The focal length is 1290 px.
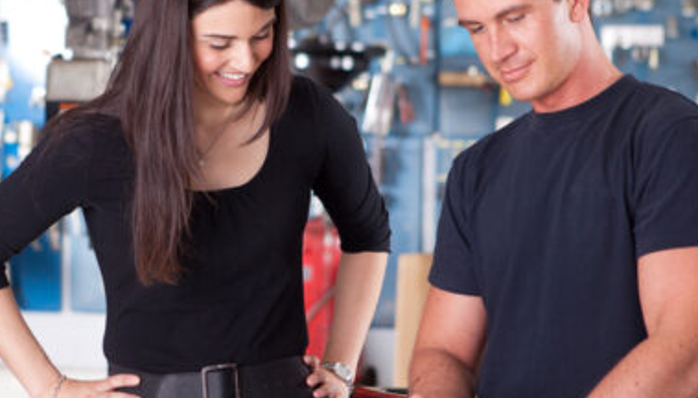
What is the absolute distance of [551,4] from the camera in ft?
5.29

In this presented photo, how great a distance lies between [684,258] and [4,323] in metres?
1.24

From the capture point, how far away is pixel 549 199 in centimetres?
163

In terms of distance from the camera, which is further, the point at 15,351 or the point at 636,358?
the point at 15,351

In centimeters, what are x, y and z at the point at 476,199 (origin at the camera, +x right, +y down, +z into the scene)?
(17, 0, 177)

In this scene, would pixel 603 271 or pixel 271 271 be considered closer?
pixel 603 271

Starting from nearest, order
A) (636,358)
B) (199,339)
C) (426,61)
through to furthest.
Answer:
1. (636,358)
2. (199,339)
3. (426,61)

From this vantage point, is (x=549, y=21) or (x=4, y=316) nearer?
(x=549, y=21)

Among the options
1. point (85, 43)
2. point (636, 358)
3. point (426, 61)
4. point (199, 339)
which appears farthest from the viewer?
point (426, 61)

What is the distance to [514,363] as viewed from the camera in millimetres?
1657

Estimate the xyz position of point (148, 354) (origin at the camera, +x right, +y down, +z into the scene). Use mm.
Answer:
(-317, 246, 2017)

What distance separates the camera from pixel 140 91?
1.99 metres

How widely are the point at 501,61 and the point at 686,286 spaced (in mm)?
358

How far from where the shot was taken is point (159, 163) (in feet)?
6.38

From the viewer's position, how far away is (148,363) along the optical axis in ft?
6.62

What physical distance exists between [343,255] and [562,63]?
3.11 feet

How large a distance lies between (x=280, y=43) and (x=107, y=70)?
7.52 ft

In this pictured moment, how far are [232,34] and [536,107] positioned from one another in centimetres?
51

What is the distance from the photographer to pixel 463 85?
784 cm

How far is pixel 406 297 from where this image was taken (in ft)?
20.9

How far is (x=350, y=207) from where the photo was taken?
236 centimetres

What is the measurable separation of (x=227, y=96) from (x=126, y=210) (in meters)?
0.24

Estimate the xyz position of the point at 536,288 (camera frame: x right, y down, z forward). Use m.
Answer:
(0.23, 0.11, 1.63)
